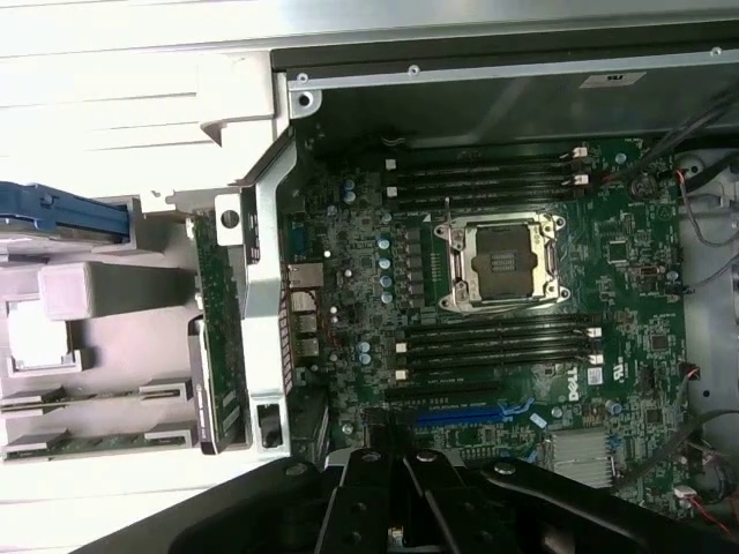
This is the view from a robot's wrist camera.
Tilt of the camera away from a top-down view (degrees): 1
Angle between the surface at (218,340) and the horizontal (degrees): 85
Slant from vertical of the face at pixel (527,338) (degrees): 89
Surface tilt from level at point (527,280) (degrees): 3
